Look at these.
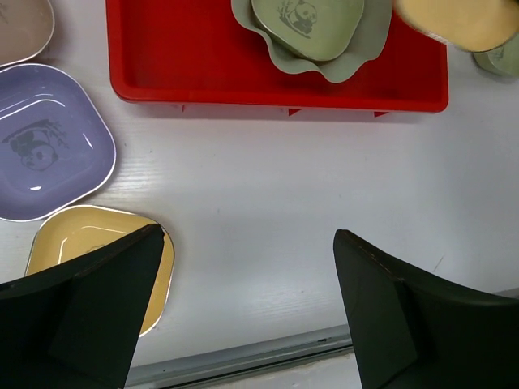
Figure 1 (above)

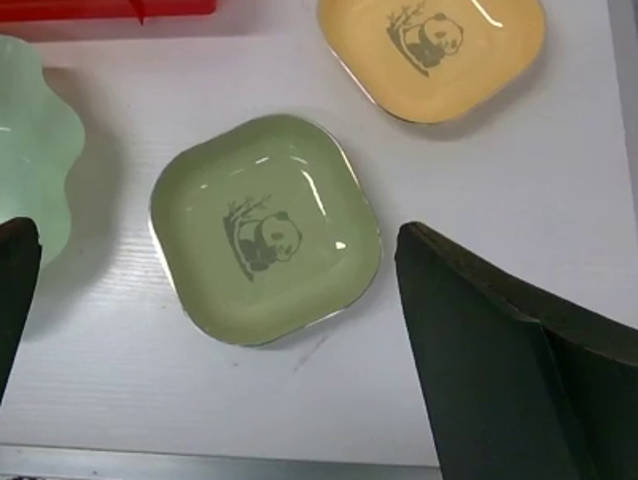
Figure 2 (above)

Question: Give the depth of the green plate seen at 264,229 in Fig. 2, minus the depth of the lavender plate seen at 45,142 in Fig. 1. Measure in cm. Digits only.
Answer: 10.8

